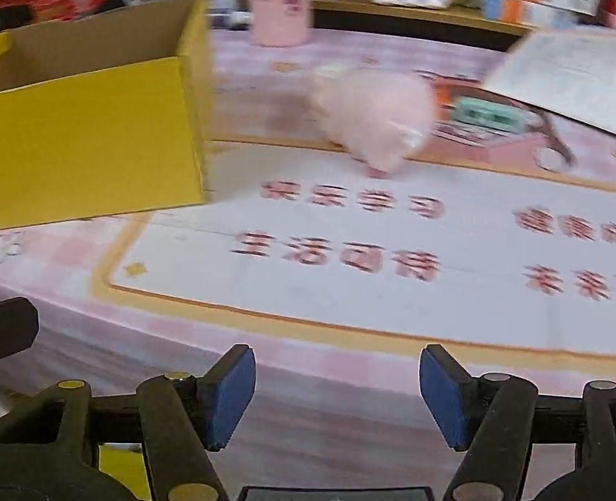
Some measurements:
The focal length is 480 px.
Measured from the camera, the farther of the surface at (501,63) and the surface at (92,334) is the surface at (501,63).
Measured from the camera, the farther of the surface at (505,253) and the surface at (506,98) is the surface at (506,98).
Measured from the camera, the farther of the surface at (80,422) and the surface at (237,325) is the surface at (237,325).
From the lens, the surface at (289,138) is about 0.440 meters away.
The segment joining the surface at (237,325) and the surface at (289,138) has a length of 0.217 meters.
